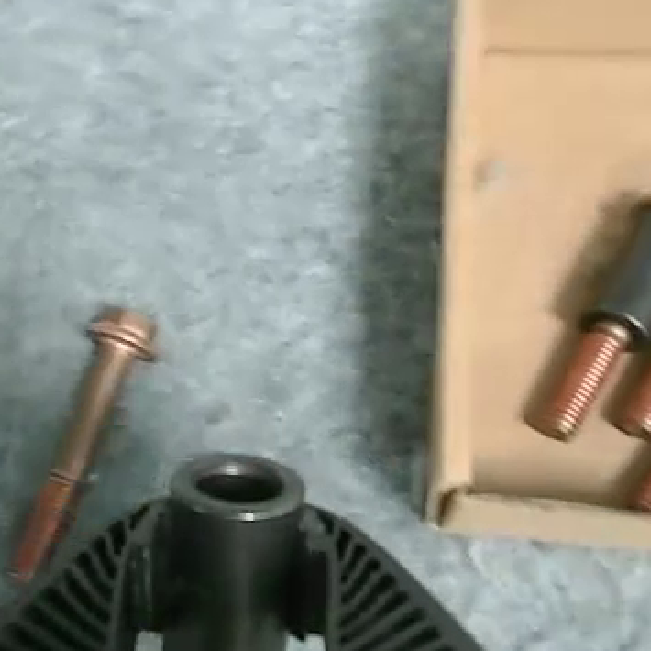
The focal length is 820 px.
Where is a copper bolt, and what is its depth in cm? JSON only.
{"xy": [120, 332], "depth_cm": 21.5}
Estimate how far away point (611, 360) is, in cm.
20.6
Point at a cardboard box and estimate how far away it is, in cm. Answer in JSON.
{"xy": [629, 63], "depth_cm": 25.0}
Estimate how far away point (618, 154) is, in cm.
23.8
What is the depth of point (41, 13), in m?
0.283
